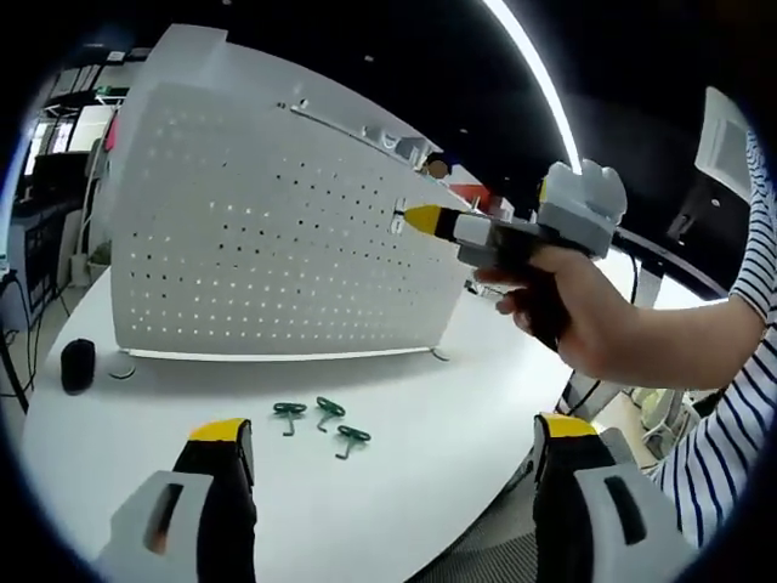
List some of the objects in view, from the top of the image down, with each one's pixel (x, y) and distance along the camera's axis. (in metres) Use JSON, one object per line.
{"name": "white pegboard", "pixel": [239, 230], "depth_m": 0.281}
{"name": "green hook", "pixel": [330, 409], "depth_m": 0.328}
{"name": "green hook", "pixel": [290, 411], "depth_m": 0.296}
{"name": "green hook", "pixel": [353, 435], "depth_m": 0.293}

